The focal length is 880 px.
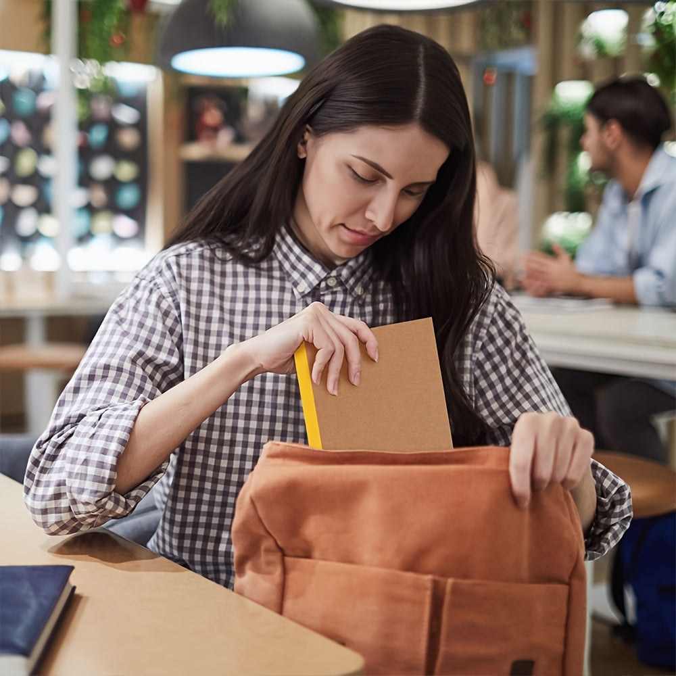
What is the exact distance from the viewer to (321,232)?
125 cm

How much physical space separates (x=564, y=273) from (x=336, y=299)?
6.48 feet

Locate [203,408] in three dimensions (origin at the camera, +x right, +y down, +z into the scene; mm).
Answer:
(-153, 80, 1000)

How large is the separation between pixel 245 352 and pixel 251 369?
0.07 ft

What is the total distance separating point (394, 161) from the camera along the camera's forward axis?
3.78 feet

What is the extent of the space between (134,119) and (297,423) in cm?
524

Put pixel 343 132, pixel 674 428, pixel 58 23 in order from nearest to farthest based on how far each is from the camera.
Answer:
pixel 343 132
pixel 674 428
pixel 58 23

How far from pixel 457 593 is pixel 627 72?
201 inches

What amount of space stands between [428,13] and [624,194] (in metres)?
1.06

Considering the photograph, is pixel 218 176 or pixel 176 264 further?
pixel 218 176

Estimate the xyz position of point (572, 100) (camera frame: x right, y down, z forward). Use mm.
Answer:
(1397, -1413, 5250)

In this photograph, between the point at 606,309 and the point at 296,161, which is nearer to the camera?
the point at 296,161

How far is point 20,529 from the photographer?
40.0 inches

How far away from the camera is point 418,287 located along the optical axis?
51.3 inches

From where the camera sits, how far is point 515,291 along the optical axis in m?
3.54

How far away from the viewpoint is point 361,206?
3.91 ft

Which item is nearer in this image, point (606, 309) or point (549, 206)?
point (606, 309)

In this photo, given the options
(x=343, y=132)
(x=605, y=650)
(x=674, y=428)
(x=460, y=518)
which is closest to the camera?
(x=460, y=518)

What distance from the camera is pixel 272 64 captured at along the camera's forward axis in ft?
11.4

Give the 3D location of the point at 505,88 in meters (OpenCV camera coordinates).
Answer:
(1.22, -1.82, 6.43)

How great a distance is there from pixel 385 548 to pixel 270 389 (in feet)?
1.64

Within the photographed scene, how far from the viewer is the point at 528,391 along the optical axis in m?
1.25

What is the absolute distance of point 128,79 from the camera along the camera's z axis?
5.92 m
